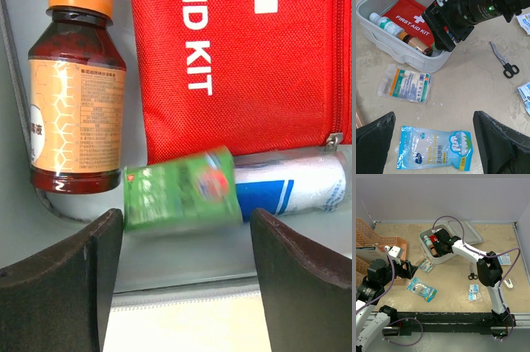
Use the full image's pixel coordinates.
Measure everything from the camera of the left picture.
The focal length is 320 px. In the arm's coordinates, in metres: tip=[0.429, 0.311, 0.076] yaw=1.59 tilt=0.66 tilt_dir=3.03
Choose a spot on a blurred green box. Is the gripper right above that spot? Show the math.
Blurred green box: at (180, 189)
Spot straight below the gripper: (186, 213)
Gap right in the picture ≈ -0.002 m
Gap up in the picture ≈ 0.010 m
Picture right, in the arm's axes = (cos(yaw), sin(yaw)) = (cos(1.59), sin(1.59)) = (-0.019, 1.000)
Picture up, in the arm's axes = (-sin(yaw), cos(yaw)) = (-1.000, -0.019)
Move = gap right × picture right + gap up × picture up = -0.002 × (-0.019, 1.000) + 0.010 × (-1.000, -0.019) = (-0.010, -0.002) m
Goal = tip + move = (0.429, 0.311) + (-0.010, -0.002) = (0.419, 0.309) m
Length of the move = √((-0.010)² + (-0.002)²) = 0.010 m
Lined up (within 0.02 m)? 0.010 < 0.02, so yes
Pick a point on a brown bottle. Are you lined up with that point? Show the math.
Brown bottle: at (76, 110)
Spot straight below the gripper: (186, 213)
Gap right in the picture ≈ -0.048 m
Gap up in the picture ≈ 0.047 m
Picture right, in the arm's axes = (cos(yaw), sin(yaw)) = (cos(1.59), sin(1.59)) = (-0.019, 1.000)
Picture up, in the arm's axes = (-sin(yaw), cos(yaw)) = (-1.000, -0.019)
Move = gap right × picture right + gap up × picture up = -0.048 × (-0.019, 1.000) + 0.047 × (-1.000, -0.019) = (-0.046, -0.049) m
Goal = tip + move = (0.429, 0.311) + (-0.046, -0.049) = (0.383, 0.262) m
Length of the move = √((-0.046)² + (-0.049)²) = 0.067 m
Lined up (within 0.02 m)? 0.067 ≥ 0.02, so no
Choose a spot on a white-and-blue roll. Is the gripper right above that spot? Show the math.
White-and-blue roll: at (291, 186)
Spot straight below the gripper: (186, 213)
Gap right in the picture ≈ 0.058 m
Gap up in the picture ≈ 0.007 m
Picture right, in the arm's axes = (cos(yaw), sin(yaw)) = (cos(1.59), sin(1.59)) = (-0.019, 1.000)
Picture up, in the arm's axes = (-sin(yaw), cos(yaw)) = (-1.000, -0.019)
Move = gap right × picture right + gap up × picture up = 0.058 × (-0.019, 1.000) + 0.007 × (-1.000, -0.019) = (-0.008, 0.058) m
Goal = tip + move = (0.429, 0.311) + (-0.008, 0.058) = (0.421, 0.369) m
Length of the move = √((-0.008)² + 0.058²) = 0.059 m
Lined up (within 0.02 m)? 0.059 ≥ 0.02, so no
